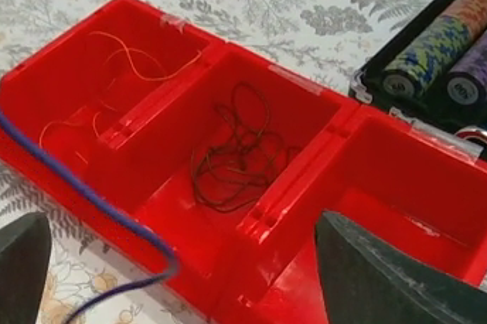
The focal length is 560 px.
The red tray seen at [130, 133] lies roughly 247 millimetres from the fingertips.
